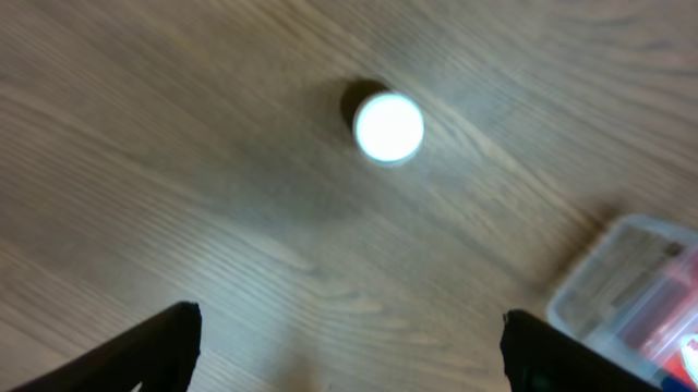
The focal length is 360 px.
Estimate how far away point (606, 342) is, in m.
0.228
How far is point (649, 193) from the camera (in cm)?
27.6
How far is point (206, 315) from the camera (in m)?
0.301
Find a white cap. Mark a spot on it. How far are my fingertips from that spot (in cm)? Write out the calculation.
Where the fingertips would meet: at (347, 322), depth: about 9.5 cm
White cap: at (388, 119), depth: about 15.2 cm
Forward = object depth - fingertip depth = 15.2 - 9.5 = 5.7 cm
Right of the fingertips: about 1.7 cm
Down from the fingertips: about -6.7 cm
Distance = sqrt(forward^2 + right^2 + down^2) = sqrt(5.7^2 + 1.7^2 + (-6.7)^2) = 9.0 cm
